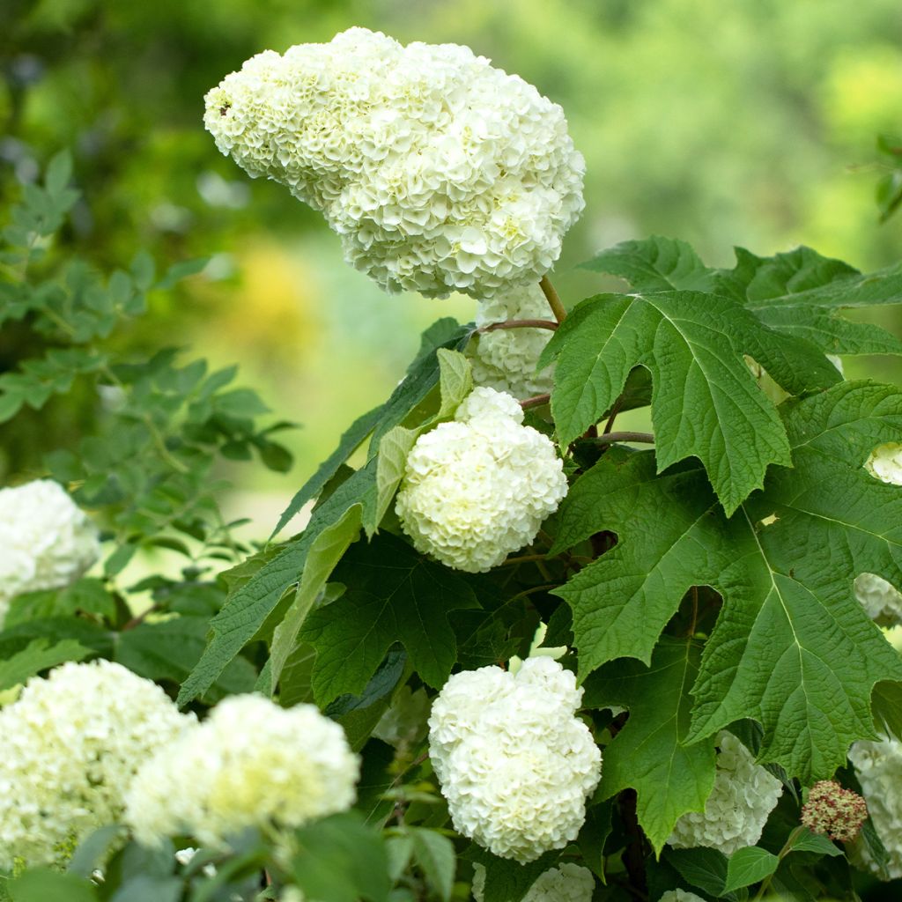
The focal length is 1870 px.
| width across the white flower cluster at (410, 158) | 0.133 metres |
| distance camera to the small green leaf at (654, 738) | 0.996 metres |
